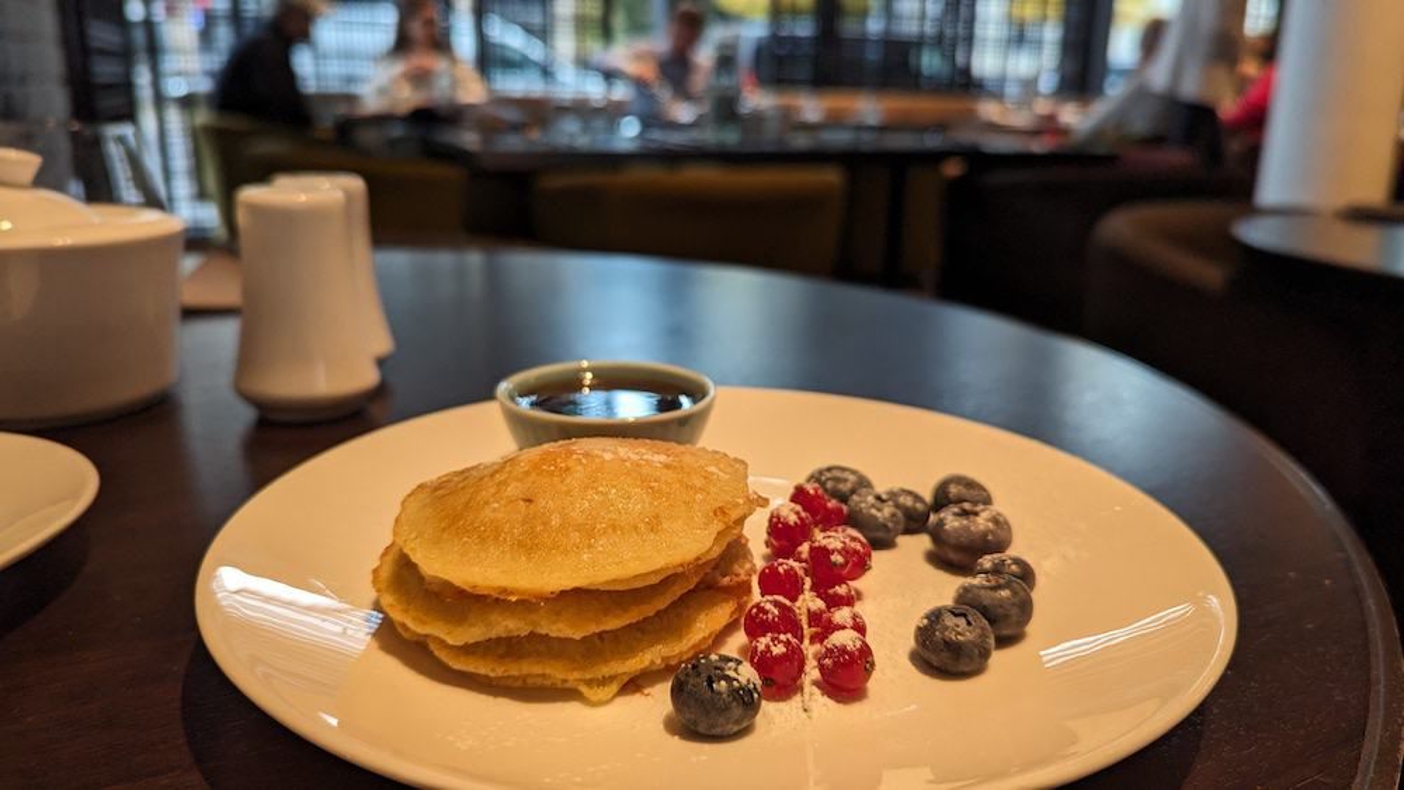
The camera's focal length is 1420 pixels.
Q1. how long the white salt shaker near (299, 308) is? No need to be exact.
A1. My estimate is 84 millimeters.

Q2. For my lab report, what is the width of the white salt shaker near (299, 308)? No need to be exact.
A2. 41 millimeters

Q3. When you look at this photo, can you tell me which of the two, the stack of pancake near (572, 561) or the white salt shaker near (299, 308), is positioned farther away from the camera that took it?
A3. The white salt shaker, by depth.

